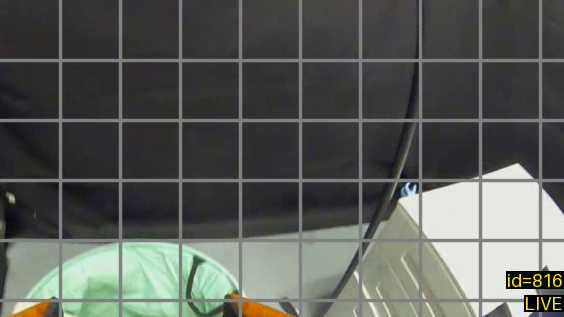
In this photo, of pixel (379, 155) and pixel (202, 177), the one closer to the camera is pixel (202, 177).
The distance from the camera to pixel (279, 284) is 1134 mm.
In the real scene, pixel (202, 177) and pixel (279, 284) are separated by 530 mm, point to point.
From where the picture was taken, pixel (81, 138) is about 774 mm away.
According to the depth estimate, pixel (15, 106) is 642 mm from the camera.
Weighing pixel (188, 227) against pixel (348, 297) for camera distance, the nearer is pixel (348, 297).
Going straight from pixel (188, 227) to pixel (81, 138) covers 545 mm.
